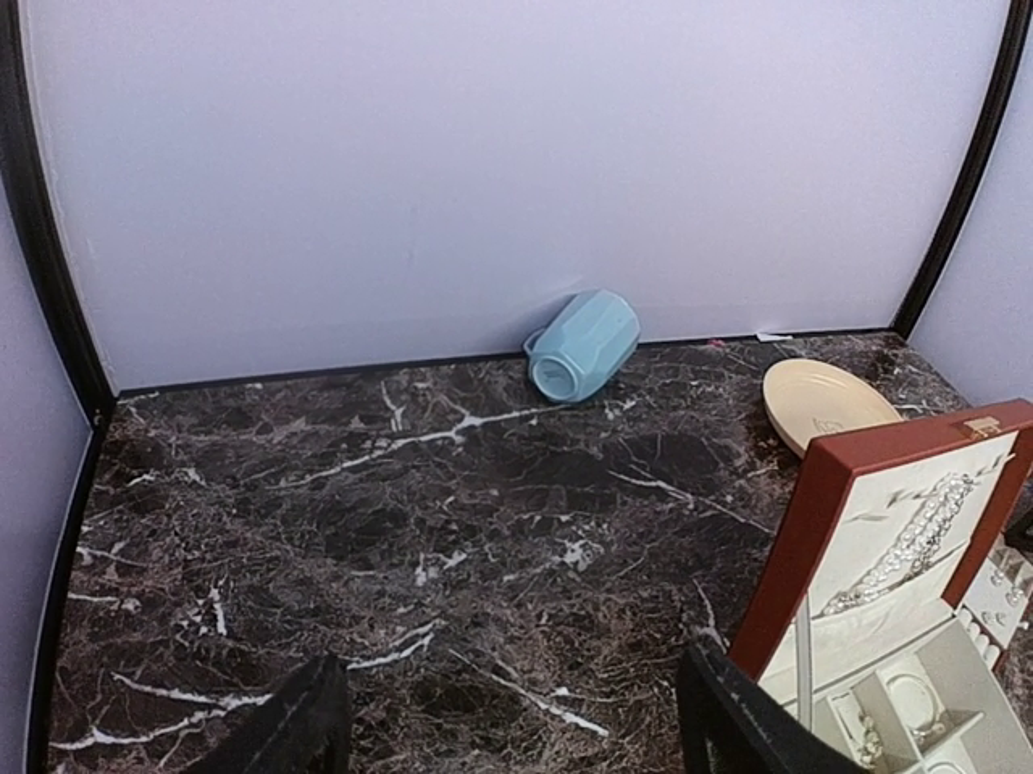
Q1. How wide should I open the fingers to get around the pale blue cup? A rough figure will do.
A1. About 7 cm.

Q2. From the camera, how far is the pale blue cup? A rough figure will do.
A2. About 50 cm.

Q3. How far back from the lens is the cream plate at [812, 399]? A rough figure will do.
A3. About 58 cm.

